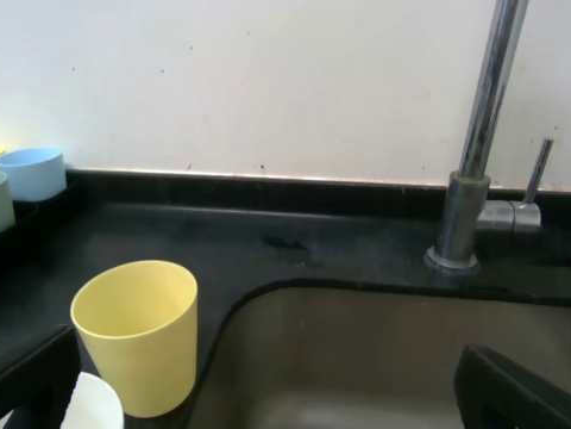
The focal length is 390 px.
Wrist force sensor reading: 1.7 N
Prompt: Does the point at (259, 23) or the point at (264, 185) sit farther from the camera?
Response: the point at (264, 185)

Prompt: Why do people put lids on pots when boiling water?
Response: A lid traps heat, so the water boils faster.

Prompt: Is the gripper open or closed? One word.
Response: Open

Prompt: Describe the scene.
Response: A black counter with a sink and a metal tap stands against a pale, speckled wall. A yellow cup sits beside the sink with a white rounded object near it, and more cups, including a light blue one, are at the far left. Dark gripper fingers show at the lower left and right edges.

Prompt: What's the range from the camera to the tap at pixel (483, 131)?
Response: roughly 37.4 centimetres

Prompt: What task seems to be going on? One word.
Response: Tidying

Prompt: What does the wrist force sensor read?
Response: 1.7 N

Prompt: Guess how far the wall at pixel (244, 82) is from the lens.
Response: roughly 47.3 centimetres

